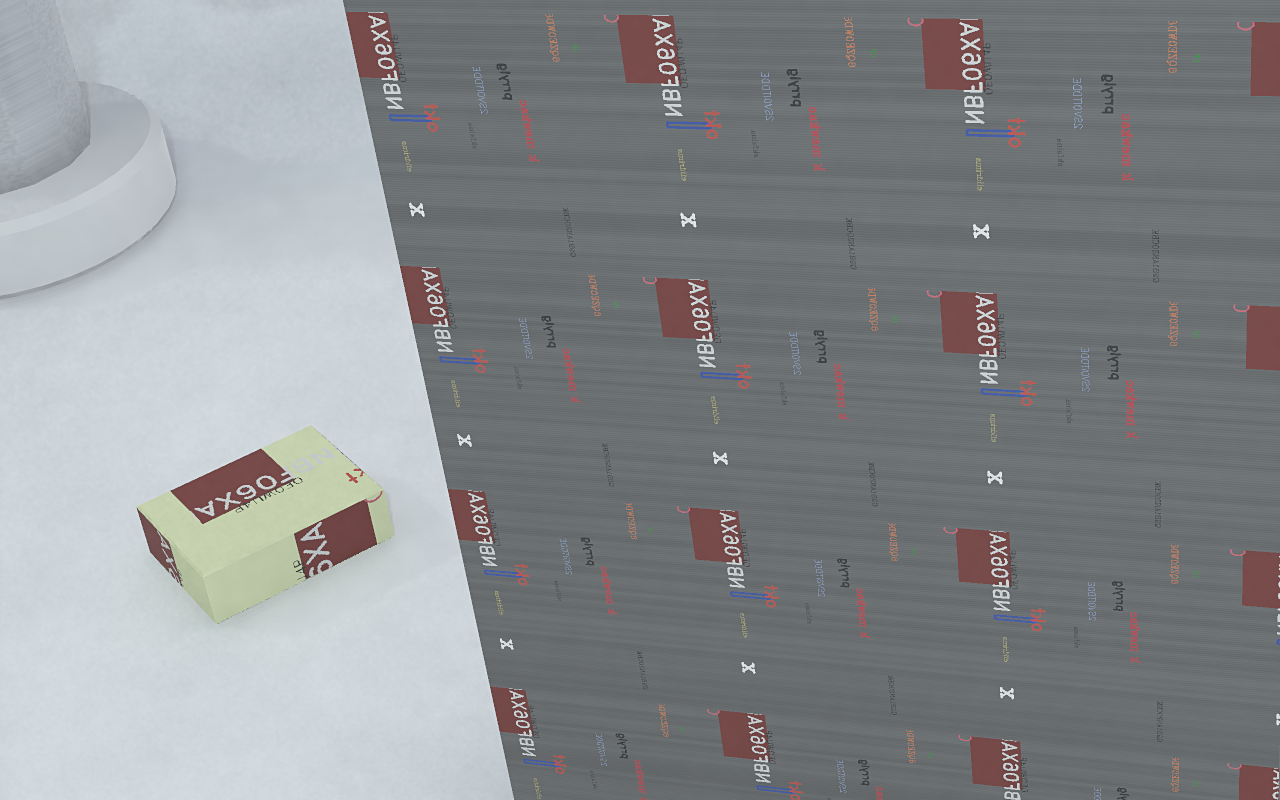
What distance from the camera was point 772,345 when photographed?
0.565 metres

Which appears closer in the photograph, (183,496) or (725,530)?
(725,530)

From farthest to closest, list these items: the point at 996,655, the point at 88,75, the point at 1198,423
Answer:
the point at 88,75 → the point at 996,655 → the point at 1198,423

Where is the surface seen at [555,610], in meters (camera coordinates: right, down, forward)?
(-0.022, 0.056, 0.635)

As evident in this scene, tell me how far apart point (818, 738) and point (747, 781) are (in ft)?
0.094

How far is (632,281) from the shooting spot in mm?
566

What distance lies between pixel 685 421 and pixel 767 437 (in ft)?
0.068

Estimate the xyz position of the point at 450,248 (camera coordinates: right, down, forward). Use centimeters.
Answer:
(-4.6, -3.6, 57.6)

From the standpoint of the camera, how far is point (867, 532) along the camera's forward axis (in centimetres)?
58.9

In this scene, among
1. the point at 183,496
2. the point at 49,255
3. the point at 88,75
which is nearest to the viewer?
the point at 183,496

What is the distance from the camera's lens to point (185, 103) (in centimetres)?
114.1

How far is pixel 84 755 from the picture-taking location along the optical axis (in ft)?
2.480

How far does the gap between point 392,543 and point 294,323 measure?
16.2cm

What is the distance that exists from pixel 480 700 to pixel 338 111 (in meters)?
0.435

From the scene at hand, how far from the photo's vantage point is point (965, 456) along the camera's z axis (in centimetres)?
56.7

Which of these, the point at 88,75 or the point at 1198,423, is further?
the point at 88,75

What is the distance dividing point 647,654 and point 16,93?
0.484 metres

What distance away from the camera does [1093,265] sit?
0.527 metres

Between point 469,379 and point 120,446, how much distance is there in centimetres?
34.0

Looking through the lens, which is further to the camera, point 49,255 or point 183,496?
point 49,255

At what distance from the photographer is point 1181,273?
522 millimetres

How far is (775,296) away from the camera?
1.825 ft

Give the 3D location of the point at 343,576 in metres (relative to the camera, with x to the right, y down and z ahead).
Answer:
(-0.101, 0.060, 0.816)
